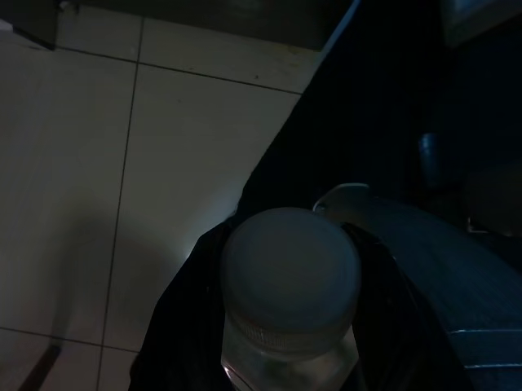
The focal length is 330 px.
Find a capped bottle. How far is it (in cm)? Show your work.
Location: (291, 278)
Edge pixels: (223, 299), (357, 299)
Size in pixels = 357 − 223 = 134 px
Real size ≈ 3.3 cm
Distance from the camera = focal length × real size ÷ size in pixels = 330 × 3.3 ÷ 134 = 8.1 cm
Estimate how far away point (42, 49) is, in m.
0.595
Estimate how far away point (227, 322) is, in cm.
8.7
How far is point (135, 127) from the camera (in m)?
0.630
